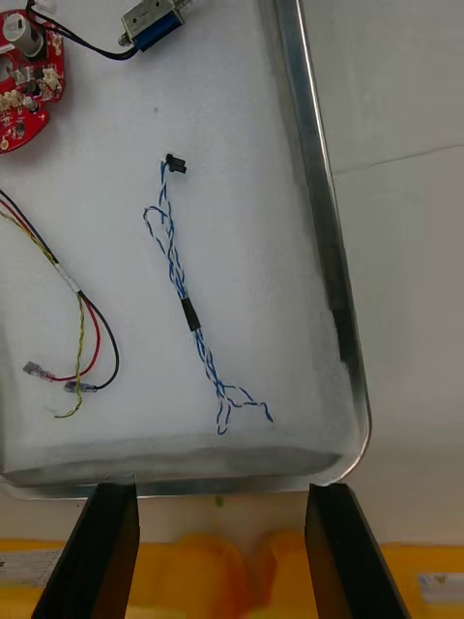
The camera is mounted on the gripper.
[request] What distance is pixel <255, 98> from the camera at? Answer in a sentence.
[reply] The z-distance from the camera to pixel <255, 98> is 20.9 cm.
[request] What distance is the metal tray at <318, 194> from the camera at? Answer in a sentence.
[reply] The z-distance from the camera to the metal tray at <318, 194> is 18.5 cm.
[request] What distance is pixel <391, 14> from the camera at? Answer in a sentence.
[reply] The z-distance from the camera to pixel <391, 14> is 19.3 cm.
